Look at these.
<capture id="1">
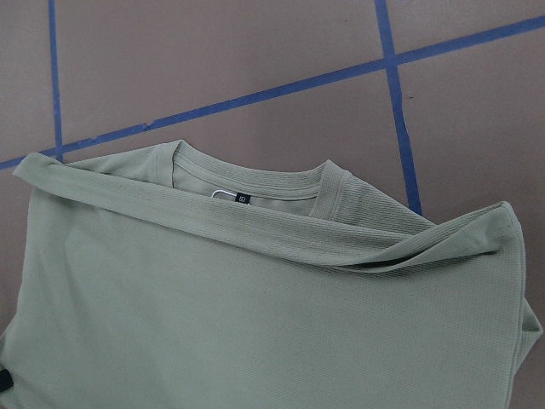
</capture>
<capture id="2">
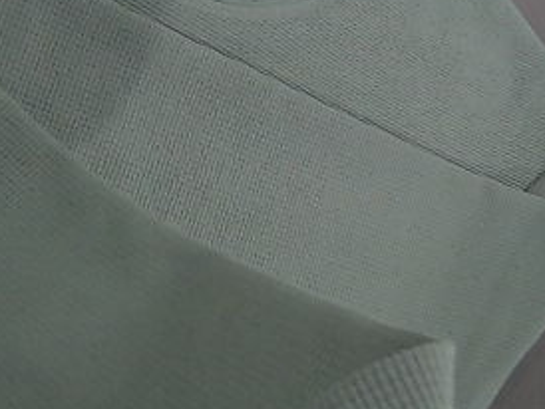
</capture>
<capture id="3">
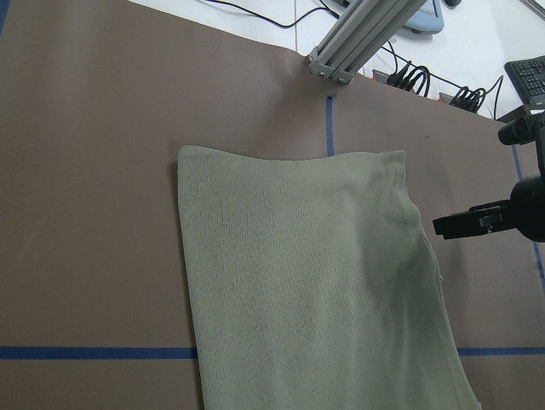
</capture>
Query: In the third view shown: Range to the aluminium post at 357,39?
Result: ~50.4 cm.
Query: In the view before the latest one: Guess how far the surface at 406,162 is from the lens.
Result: ~41.1 cm.
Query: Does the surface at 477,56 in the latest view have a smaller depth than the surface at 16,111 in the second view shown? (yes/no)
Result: No.
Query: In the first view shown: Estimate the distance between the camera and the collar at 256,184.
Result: ~38.9 cm.
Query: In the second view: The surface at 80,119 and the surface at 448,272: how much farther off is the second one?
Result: ~6.4 cm.
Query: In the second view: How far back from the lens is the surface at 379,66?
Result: ~40.7 cm.
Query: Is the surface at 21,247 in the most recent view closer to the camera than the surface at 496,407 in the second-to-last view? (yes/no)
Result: Yes.
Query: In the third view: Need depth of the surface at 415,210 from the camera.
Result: ~56.8 cm.
